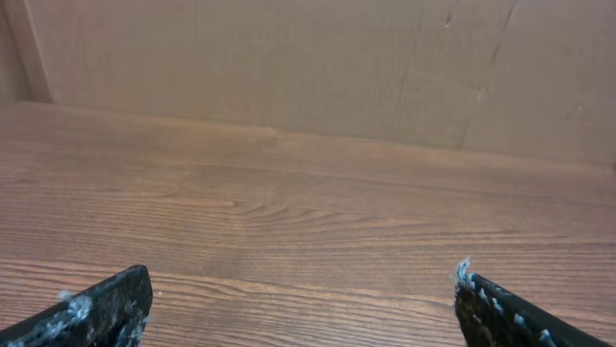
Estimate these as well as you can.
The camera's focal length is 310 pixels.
### How far away does pixel 498,296 sit from the point where this was shot?
A) 7.8 cm
B) 16.1 cm
A

### How much larger is the depth of pixel 340,72 than that of pixel 57,186?
A) 38.1 cm
B) 17.9 cm
B

### What's the z-distance of pixel 43,165 from the camera?
A) 42.5 cm
B) 13.3 cm
C) 23.8 cm
A

### How far would I have to move to get from the cardboard wall at 288,67 to pixel 278,50 in a straight line?
A) 3.4 cm
B) 5.2 cm
A

### Estimate depth: pixel 411,81.
A) 8.7 cm
B) 57.1 cm
C) 30.5 cm
D) 16.3 cm
B

### Distance between pixel 498,296 and pixel 57,186 please
A) 88.7 cm
B) 47.9 cm
C) 25.8 cm
B

### How far into the scene is the cardboard wall at 288,67, counting from the camera?
A) 56.6 cm
B) 112.0 cm
A

### Along the viewing direction, how far away is pixel 278,50?
A) 250.9 cm
B) 55.2 cm
C) 117.7 cm
B

